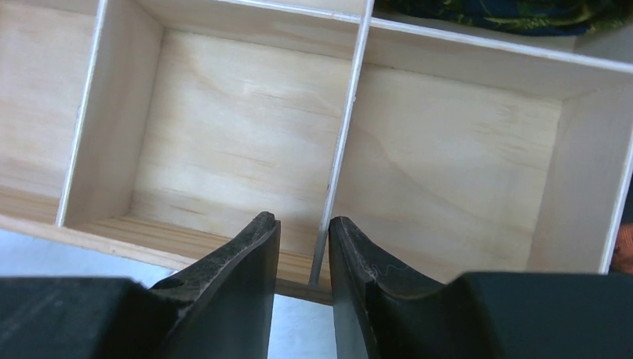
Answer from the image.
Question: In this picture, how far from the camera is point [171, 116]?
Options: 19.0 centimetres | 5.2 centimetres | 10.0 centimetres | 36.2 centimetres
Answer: 19.0 centimetres

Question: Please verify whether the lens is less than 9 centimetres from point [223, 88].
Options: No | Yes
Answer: No

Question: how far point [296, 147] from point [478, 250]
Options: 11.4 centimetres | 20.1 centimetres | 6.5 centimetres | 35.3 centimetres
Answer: 11.4 centimetres

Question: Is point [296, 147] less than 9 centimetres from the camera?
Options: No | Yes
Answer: No

